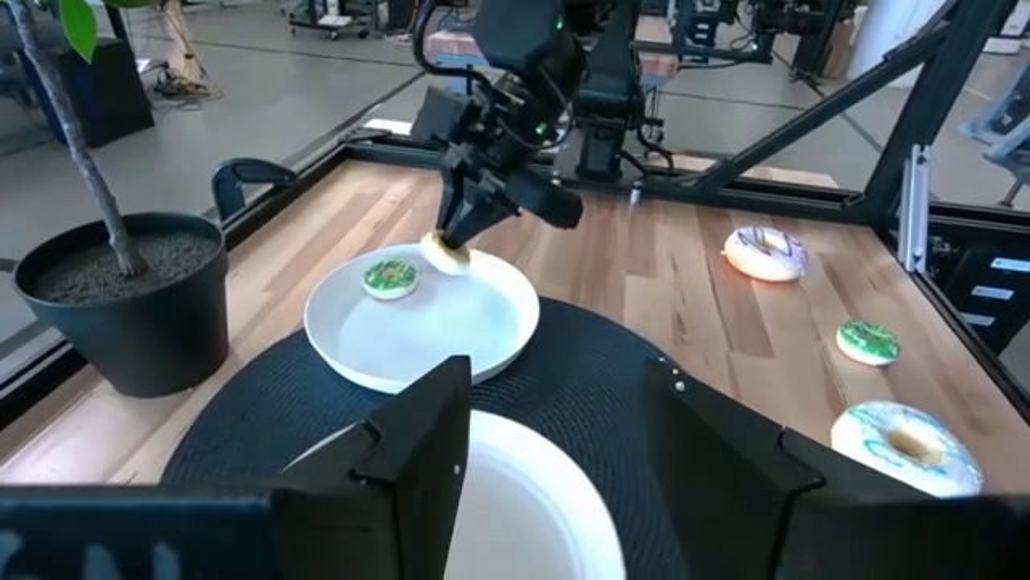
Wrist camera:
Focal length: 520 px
Q1. Across the image, toward the tiny pink donut at (763, 250), which way does the white plate at (467, 314) need to go? Left or right?
A1. right

Q2. To put the green-iced donut at (391, 276) where the tiny green donut at (866, 340) is, should it go right or left in the photo?
A2. right

Q3. In the picture, does the path from the tiny green donut at (866, 340) to the tiny pink donut at (763, 250) go down or up?
A3. up

